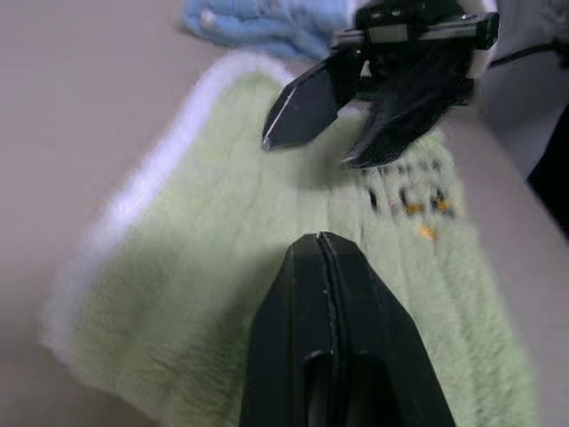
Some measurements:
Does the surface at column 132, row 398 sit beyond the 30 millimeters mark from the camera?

yes

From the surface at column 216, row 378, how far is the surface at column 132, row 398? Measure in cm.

Estimated: 1.8 centimeters.

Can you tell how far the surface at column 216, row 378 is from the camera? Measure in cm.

It's 7.6 centimeters away.

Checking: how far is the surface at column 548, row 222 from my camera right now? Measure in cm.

About 21.1 centimeters.

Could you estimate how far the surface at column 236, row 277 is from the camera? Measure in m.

Depth: 0.097 meters.

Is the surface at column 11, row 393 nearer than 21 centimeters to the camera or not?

yes

